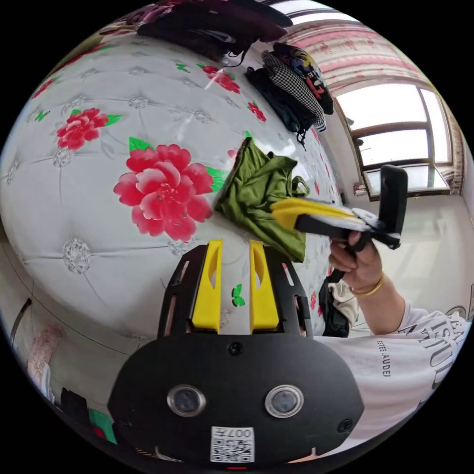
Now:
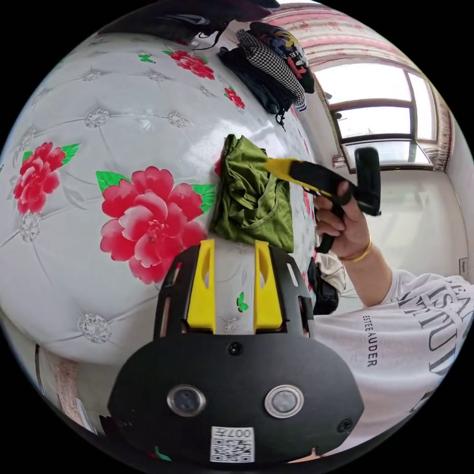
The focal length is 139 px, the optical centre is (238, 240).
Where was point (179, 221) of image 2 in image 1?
[188, 191]
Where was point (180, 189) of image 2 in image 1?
[195, 167]
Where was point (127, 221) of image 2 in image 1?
[143, 177]
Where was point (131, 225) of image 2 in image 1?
[145, 181]
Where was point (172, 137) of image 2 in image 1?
[196, 128]
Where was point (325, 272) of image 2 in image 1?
[338, 299]
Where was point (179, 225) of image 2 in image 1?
[188, 195]
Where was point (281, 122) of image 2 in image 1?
[301, 141]
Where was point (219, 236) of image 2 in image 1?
[224, 217]
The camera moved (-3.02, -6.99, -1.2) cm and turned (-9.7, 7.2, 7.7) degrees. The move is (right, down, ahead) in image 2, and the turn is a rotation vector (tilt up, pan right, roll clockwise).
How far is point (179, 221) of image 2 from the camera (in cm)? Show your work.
Same point in image 1: (188, 191)
Lens distortion: small
Without the rotation = (188, 191) rotated by (9.7, -7.2, -7.7) degrees = (153, 168)
Disparity in y = 168 - 221 = -53 px
Pixels from centre = 168 - 240 = -72 px
Depth = (focal length × move down - pixels from centre × move ahead) / disparity = (139 × (-6.99) - (-72) × (-1.2)) / (-53) = (-971.61 - 86.4) / (-53) = -1058.01 / (-53) = 20.0 cm
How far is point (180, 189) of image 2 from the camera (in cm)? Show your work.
Same point in image 1: (195, 167)
Lens distortion: too large to triangulate
Estimated depth ≈ 19.3 cm
